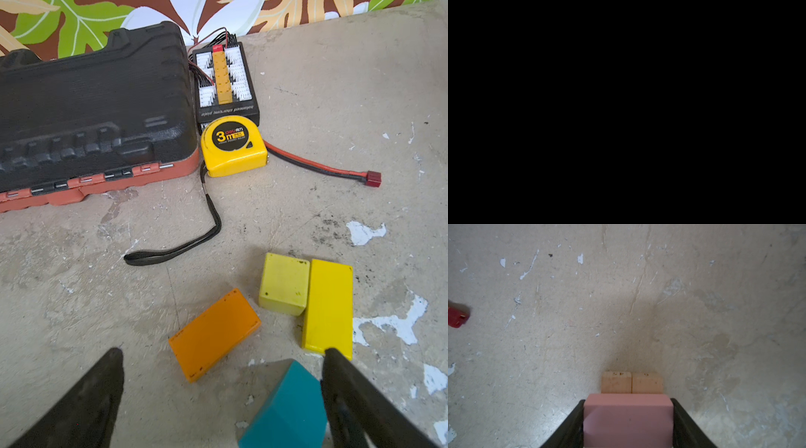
**how far away is the pink brick at column 628, row 419 from the camera in this shot
[a] 39 millimetres
[b] 77 millimetres**
b

**How much lateral travel brings the tool tip in line with the pink brick at column 628, row 419 (millimetres)? No need to be exact.**
right by 2 millimetres

